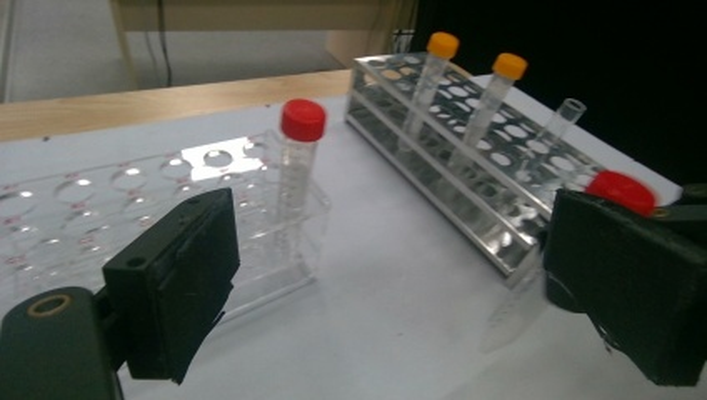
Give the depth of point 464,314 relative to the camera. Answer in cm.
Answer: Roughly 25.2cm.
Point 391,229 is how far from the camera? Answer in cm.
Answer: 30.0cm from the camera.
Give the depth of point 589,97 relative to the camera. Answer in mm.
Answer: Estimated at 1005mm.
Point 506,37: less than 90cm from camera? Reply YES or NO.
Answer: NO.
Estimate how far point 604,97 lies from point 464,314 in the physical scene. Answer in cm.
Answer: Somewhere around 100.5cm.
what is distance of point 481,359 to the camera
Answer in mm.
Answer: Estimated at 229mm.
